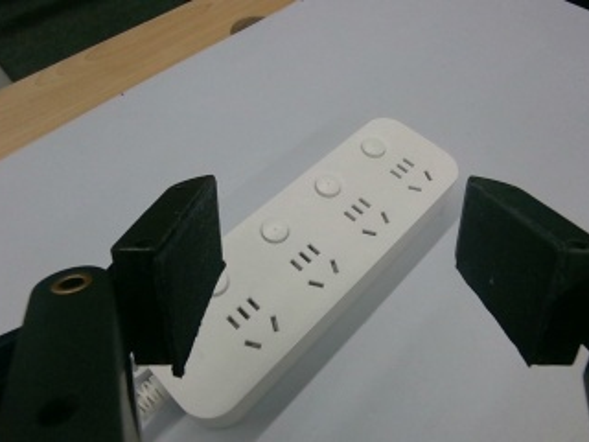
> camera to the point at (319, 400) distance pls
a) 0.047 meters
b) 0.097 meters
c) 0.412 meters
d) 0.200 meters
d)
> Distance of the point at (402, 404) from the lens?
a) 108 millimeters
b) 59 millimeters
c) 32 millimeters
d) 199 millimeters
d)
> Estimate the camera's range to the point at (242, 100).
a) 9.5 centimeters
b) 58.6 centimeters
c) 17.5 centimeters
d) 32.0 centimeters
d)
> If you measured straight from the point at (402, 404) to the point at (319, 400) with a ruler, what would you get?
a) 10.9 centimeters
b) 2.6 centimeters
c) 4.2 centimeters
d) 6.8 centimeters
c)
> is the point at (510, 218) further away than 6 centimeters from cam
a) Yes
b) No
a)
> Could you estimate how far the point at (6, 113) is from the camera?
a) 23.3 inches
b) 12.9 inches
b)
